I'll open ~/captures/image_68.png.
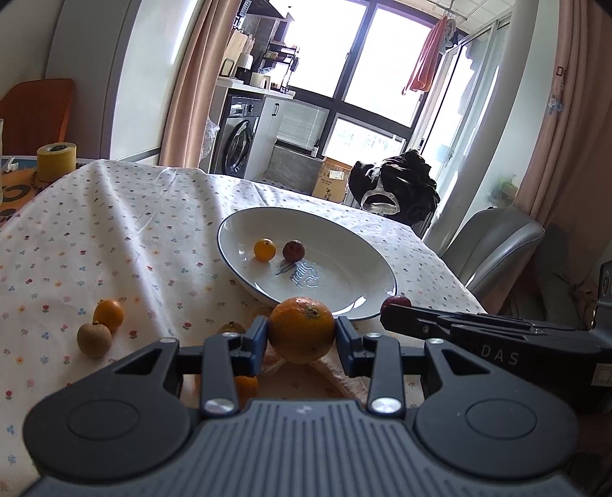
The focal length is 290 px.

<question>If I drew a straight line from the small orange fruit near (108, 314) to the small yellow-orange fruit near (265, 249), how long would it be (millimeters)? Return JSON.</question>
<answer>{"value_mm": 184}</answer>
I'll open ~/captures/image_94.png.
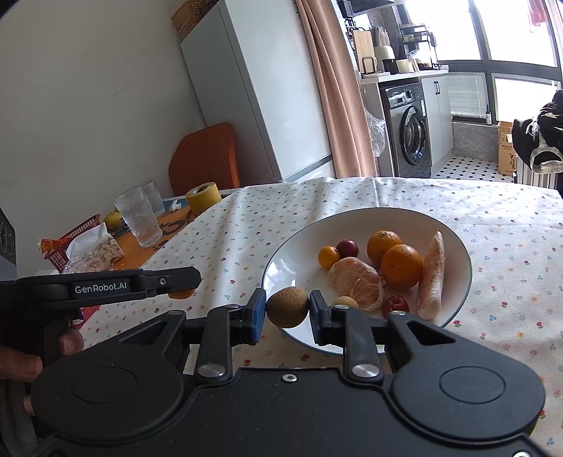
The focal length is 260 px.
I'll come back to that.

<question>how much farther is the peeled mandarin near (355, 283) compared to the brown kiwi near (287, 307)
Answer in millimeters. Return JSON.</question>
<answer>{"value_mm": 120}</answer>
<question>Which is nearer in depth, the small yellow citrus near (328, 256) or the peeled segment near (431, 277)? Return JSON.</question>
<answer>{"value": "peeled segment"}</answer>
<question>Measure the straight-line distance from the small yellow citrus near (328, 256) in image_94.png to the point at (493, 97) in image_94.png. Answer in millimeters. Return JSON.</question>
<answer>{"value_mm": 2710}</answer>
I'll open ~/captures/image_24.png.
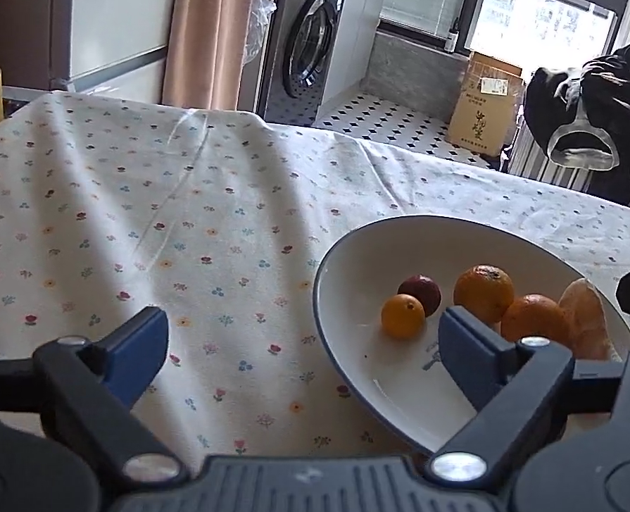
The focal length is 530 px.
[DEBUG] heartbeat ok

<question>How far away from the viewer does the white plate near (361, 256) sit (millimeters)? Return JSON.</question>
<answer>{"value_mm": 319}</answer>
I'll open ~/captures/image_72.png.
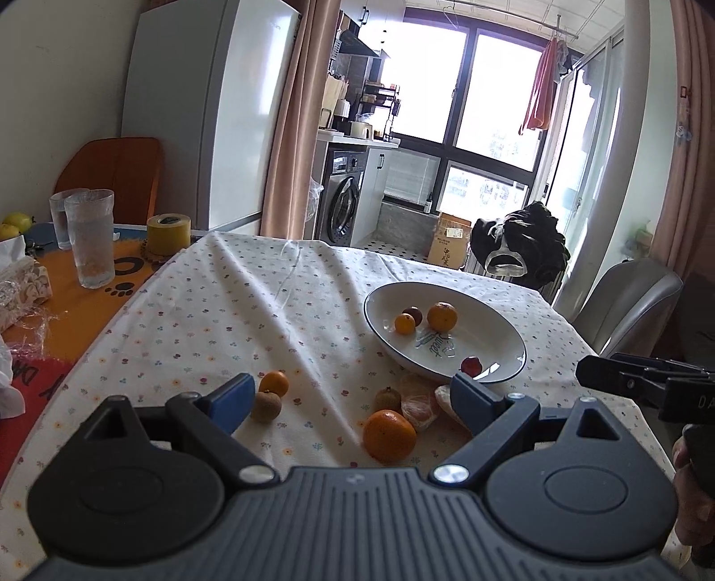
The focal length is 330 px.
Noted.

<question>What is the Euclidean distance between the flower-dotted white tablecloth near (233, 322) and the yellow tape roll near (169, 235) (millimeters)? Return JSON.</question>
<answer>{"value_mm": 233}</answer>
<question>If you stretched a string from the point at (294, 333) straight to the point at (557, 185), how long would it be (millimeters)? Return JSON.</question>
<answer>{"value_mm": 2226}</answer>
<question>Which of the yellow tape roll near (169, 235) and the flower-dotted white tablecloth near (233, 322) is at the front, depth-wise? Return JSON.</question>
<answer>{"value": "flower-dotted white tablecloth"}</answer>
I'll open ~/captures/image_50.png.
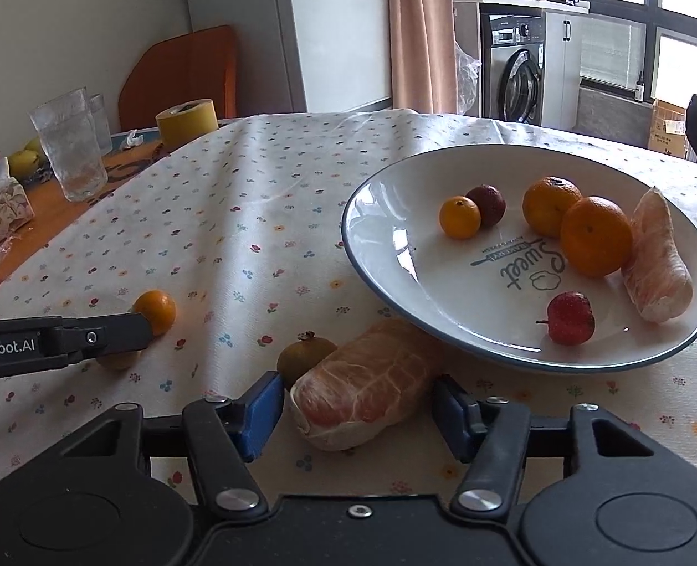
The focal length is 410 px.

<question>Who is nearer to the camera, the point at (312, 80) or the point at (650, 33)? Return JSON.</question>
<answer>{"value": "point at (312, 80)"}</answer>
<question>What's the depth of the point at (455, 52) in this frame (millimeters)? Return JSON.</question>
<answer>{"value_mm": 1129}</answer>
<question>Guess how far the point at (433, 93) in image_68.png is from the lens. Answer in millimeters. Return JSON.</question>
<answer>{"value_mm": 1959}</answer>
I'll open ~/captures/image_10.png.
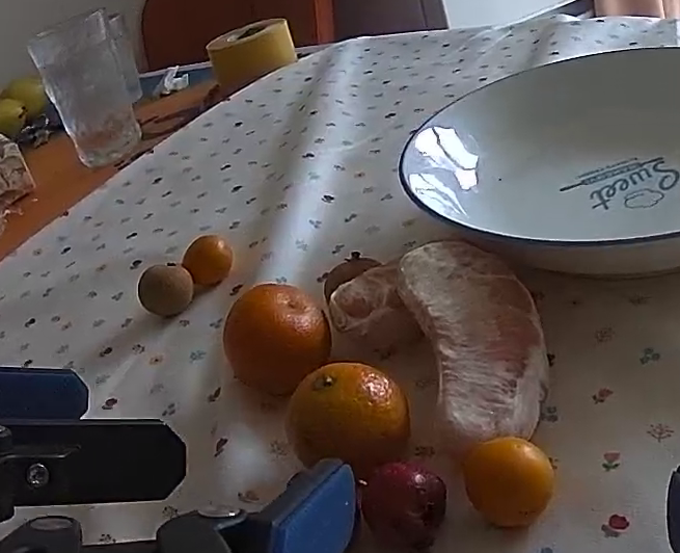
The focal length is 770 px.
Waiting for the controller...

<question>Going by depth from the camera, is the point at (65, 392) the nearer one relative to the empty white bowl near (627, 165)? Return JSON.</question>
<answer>{"value": true}</answer>
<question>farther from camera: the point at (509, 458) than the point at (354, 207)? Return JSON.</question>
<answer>{"value": false}</answer>
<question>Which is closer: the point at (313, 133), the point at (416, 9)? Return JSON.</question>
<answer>{"value": "point at (313, 133)"}</answer>
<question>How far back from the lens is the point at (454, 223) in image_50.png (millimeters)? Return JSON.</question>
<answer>{"value_mm": 237}</answer>
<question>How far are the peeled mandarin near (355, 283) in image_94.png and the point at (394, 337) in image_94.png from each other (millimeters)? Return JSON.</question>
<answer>{"value_mm": 168}</answer>
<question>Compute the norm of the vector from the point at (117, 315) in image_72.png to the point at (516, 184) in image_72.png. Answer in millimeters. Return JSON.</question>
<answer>{"value_mm": 2981}</answer>
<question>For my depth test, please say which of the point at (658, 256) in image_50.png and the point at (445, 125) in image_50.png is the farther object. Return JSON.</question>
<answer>{"value": "point at (445, 125) in image_50.png"}</answer>
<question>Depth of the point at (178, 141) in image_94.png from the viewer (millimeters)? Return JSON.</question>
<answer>{"value_mm": 1272}</answer>
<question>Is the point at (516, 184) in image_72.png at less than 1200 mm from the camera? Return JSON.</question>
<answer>{"value": false}</answer>
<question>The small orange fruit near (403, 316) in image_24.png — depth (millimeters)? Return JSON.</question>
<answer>{"value_mm": 294}</answer>
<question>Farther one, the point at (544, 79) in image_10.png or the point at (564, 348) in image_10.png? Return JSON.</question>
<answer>{"value": "point at (544, 79) in image_10.png"}</answer>
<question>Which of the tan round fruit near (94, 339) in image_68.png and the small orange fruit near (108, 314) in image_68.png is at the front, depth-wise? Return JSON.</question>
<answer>{"value": "tan round fruit"}</answer>
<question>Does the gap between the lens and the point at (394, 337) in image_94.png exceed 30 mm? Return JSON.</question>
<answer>{"value": true}</answer>
